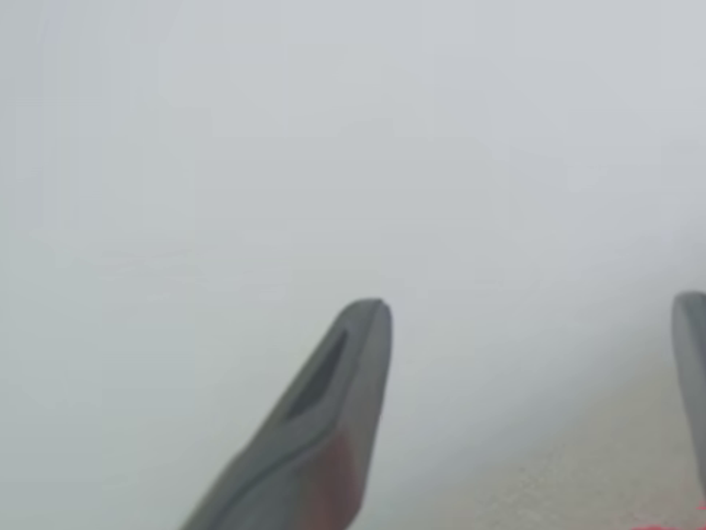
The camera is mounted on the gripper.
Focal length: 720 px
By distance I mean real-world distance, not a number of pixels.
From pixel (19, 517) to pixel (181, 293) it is 7 in.
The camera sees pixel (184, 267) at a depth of 19 in.
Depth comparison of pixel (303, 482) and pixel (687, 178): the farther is pixel (687, 178).
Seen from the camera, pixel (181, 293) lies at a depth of 19 in.
